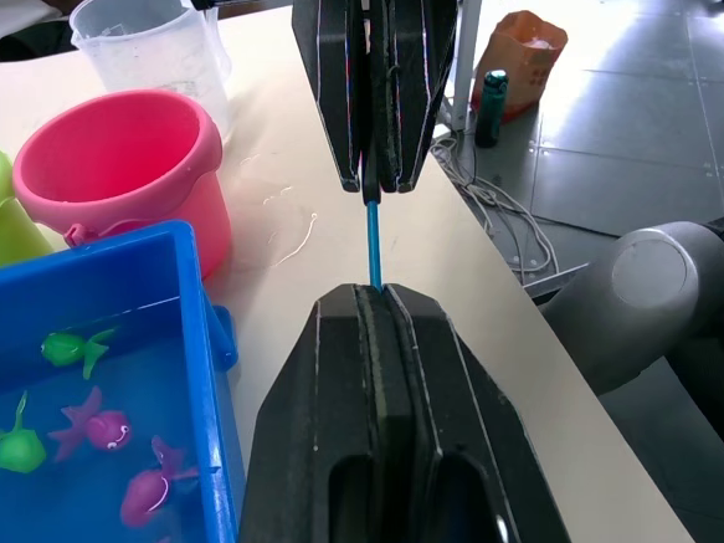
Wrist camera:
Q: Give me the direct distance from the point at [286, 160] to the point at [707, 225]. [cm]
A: 37.1 cm.
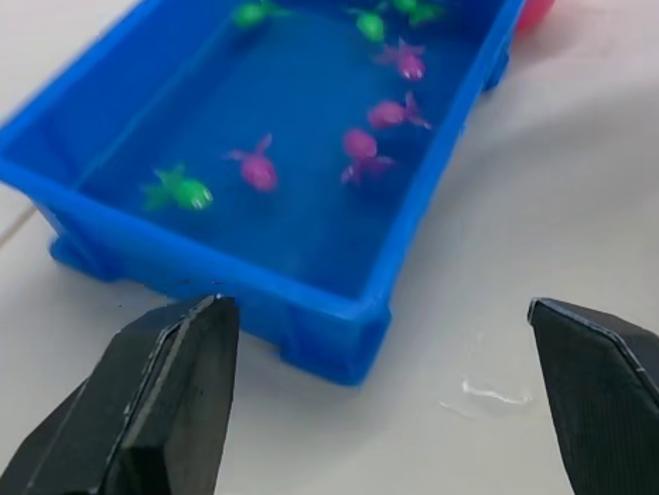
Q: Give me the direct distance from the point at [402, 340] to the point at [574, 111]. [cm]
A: 23.2 cm.
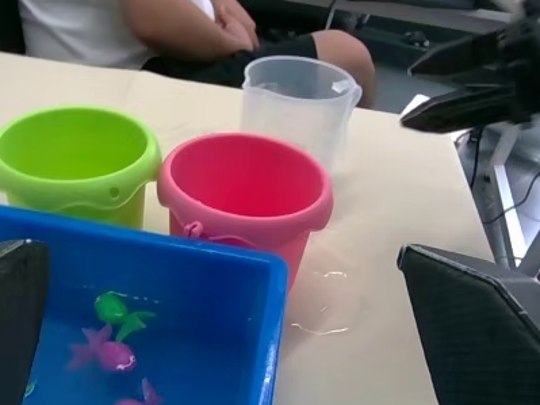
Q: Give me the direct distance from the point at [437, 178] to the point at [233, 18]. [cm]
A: 64.5 cm.
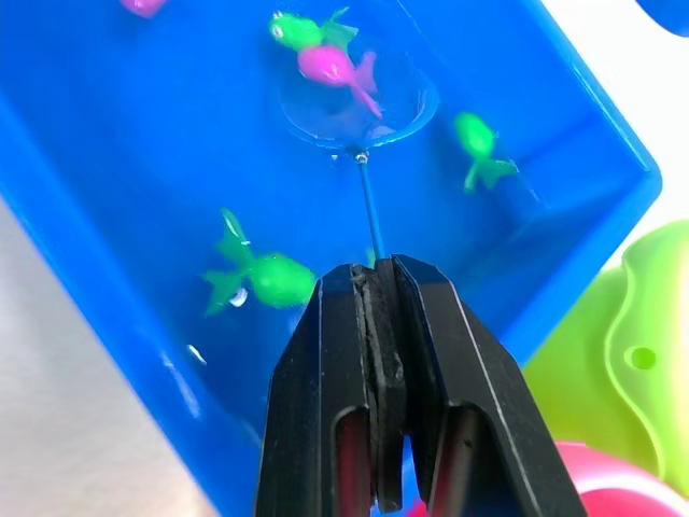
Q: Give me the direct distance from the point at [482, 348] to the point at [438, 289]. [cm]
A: 1.3 cm.
